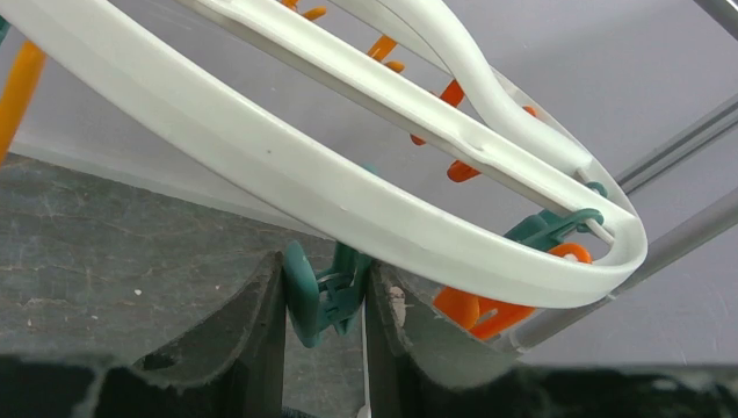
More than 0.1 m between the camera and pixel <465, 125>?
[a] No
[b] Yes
[b] Yes
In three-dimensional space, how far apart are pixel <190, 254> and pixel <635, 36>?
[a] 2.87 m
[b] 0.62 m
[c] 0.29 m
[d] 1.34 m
[b] 0.62 m
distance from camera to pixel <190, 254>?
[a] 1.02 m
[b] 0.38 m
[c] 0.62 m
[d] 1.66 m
[c] 0.62 m
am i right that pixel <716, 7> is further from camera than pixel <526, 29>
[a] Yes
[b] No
[b] No
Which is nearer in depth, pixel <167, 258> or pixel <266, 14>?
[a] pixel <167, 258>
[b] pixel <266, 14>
[b] pixel <266, 14>
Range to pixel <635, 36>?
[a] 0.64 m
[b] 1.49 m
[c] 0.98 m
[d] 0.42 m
[a] 0.64 m
